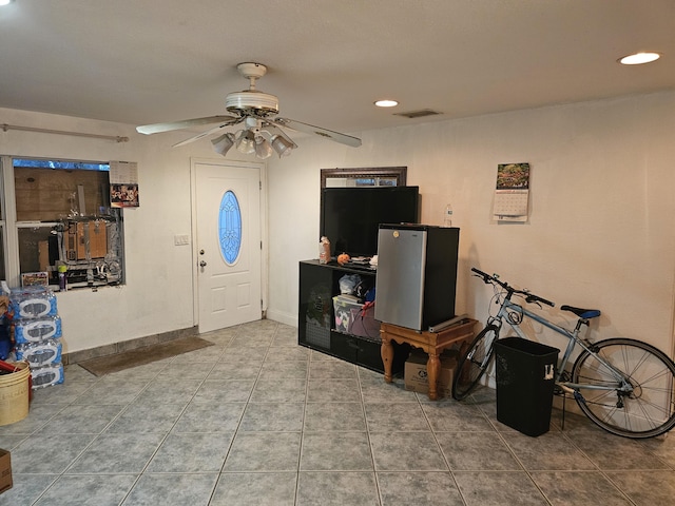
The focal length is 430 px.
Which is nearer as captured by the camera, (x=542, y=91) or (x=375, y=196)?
(x=542, y=91)

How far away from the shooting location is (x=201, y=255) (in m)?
5.17

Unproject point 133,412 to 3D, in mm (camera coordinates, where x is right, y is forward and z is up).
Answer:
(-1527, 3240, -1195)

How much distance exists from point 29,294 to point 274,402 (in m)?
2.29

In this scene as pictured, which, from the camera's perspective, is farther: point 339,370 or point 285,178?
point 285,178

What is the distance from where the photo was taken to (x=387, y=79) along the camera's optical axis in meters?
2.69

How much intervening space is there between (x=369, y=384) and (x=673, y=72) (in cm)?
304

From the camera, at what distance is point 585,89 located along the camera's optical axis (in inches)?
111

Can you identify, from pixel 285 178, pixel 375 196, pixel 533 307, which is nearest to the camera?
pixel 533 307

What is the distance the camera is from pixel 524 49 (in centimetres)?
213

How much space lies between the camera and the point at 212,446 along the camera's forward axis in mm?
2807

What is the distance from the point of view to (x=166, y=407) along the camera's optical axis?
333cm

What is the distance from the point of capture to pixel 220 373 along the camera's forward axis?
4.01m

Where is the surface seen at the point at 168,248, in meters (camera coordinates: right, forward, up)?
(-1.90, 4.87, 0.05)

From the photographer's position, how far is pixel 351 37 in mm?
2016

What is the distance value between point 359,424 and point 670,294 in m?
2.28

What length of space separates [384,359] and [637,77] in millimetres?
2728

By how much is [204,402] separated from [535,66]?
325 centimetres

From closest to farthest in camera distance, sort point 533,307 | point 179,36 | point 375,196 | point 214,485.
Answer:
point 179,36 < point 214,485 < point 533,307 < point 375,196

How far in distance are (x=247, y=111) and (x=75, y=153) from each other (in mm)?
2633

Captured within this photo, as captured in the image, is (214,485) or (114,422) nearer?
(214,485)

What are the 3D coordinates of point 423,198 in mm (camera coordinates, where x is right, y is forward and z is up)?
(829, 4176, 524)

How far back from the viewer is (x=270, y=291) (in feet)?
19.1
